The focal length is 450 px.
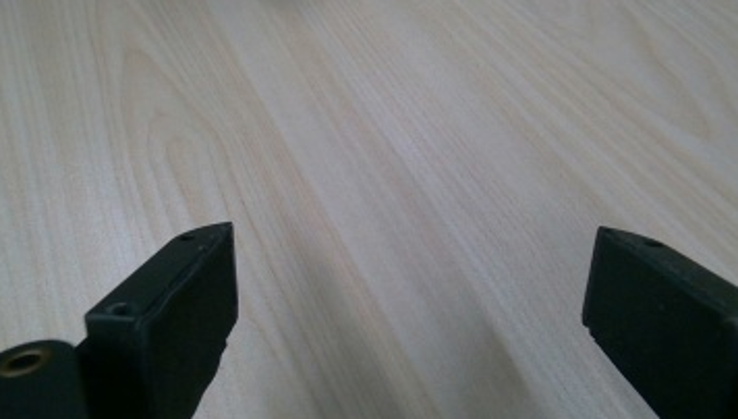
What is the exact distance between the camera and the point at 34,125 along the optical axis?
169mm

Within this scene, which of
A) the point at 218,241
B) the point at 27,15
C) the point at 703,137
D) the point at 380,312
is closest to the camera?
the point at 218,241

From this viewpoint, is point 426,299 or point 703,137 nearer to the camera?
point 426,299

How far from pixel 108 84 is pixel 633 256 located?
187mm

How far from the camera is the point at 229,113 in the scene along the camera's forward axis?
169 mm

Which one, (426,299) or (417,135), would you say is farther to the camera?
(417,135)

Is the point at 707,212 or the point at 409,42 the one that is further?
the point at 409,42

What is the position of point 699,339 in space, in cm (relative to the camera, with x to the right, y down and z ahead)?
(5.1, 2.0, 6.9)

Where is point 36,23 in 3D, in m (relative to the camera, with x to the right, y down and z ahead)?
(-0.143, -0.080, 0.192)

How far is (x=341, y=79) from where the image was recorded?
0.572 feet

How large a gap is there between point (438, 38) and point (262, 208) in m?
0.099

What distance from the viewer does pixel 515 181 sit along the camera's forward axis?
154 mm

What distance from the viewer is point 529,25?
0.185 meters

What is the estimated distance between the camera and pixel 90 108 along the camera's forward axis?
171mm

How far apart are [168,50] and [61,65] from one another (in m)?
0.044

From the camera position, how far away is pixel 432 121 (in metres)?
0.165

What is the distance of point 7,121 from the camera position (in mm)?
170

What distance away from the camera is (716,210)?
0.483ft

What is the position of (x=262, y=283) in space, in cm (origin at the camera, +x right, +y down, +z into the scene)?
(-3.3, 2.3, 14.0)

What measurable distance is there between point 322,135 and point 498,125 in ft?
0.209

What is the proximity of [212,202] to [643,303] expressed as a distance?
0.416 ft

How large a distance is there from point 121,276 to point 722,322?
15.1cm

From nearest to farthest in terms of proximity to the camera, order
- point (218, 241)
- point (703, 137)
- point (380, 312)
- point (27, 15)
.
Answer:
point (218, 241)
point (380, 312)
point (703, 137)
point (27, 15)
